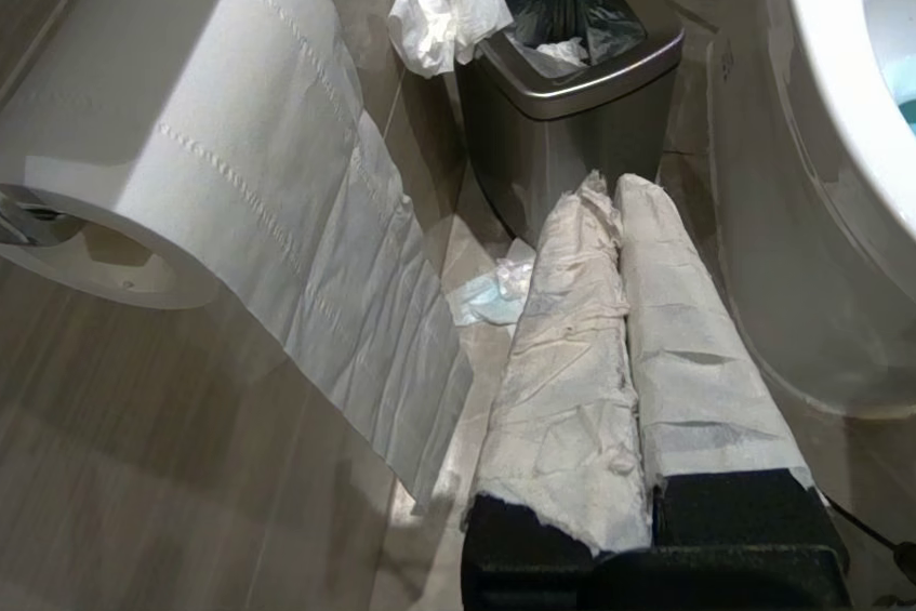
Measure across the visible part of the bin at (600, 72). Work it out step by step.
Physical size ≈ 21.6 cm
Edges: (460, 93), (678, 61)
Apparent size = sqrt((678 - 460)^2 + (93 - 61)^2) = 220 px
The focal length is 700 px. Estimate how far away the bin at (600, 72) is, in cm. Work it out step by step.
Depth = focal length * physical size / apparent size = 700 * 21.6 / 220 = 68.7 cm
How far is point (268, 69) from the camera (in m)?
0.202
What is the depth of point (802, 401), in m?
0.759
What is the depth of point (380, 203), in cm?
29.2
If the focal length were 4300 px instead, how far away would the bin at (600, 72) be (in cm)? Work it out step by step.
Depth = focal length * physical size / apparent size = 4300 * 21.6 / 220 = 422.2 cm
